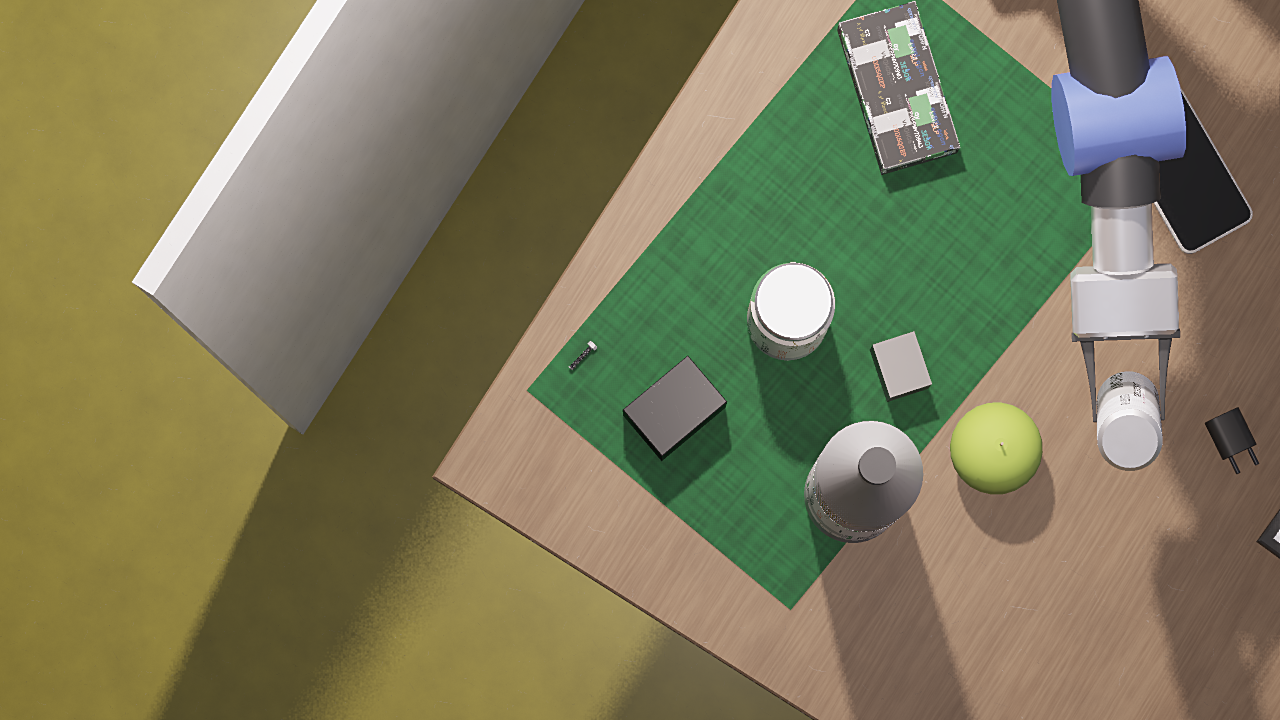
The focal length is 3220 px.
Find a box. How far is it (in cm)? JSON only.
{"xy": [674, 408], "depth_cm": 288.1}
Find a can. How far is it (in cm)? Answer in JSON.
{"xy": [1129, 421], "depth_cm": 263.3}
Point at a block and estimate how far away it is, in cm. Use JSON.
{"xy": [900, 366], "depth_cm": 290.0}
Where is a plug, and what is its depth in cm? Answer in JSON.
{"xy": [1231, 436], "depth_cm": 290.8}
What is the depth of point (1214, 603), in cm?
291.4
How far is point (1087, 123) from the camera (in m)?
2.60
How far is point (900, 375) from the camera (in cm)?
289.9
